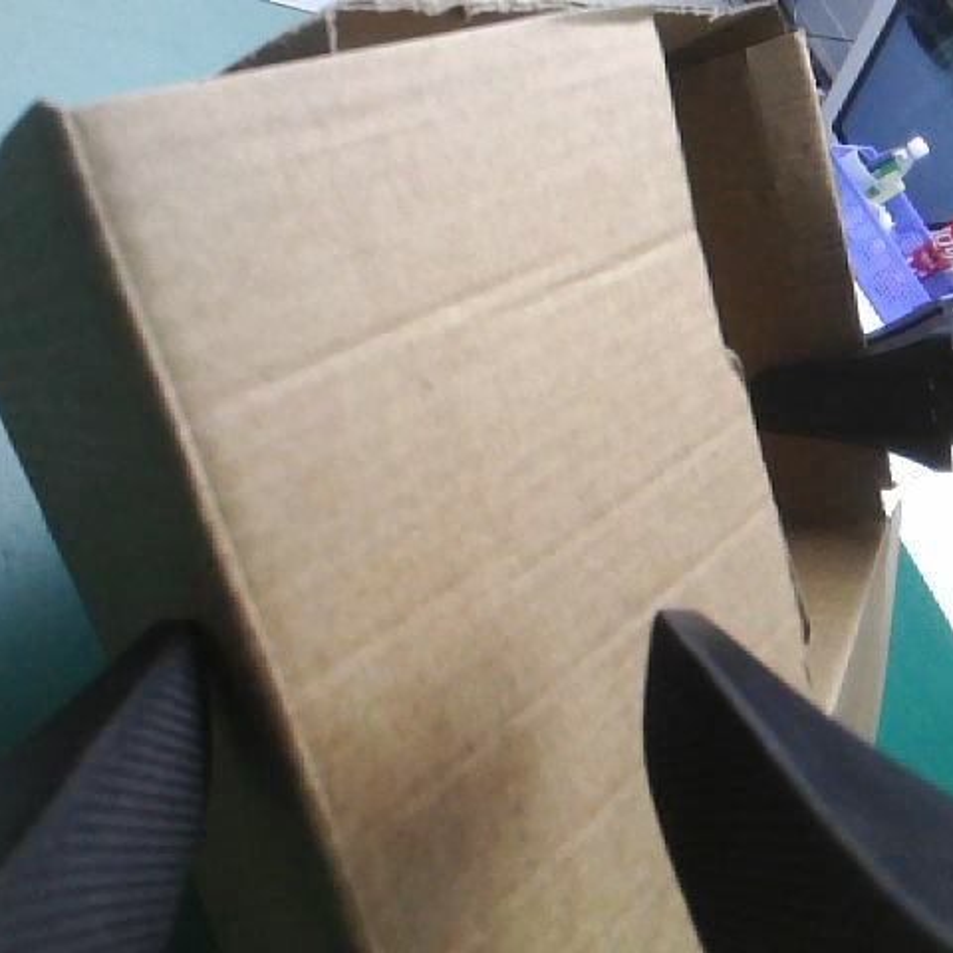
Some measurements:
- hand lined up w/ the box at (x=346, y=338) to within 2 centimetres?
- no
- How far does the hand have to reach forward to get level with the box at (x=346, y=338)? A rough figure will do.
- To be level with the box at (x=346, y=338), the gripper must still advance 2 centimetres.
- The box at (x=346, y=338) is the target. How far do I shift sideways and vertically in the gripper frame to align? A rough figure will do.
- Aligning the claw with the box at (x=346, y=338) in the end effector's frame takes 1 centimetre to the left and 4 centimetres up.
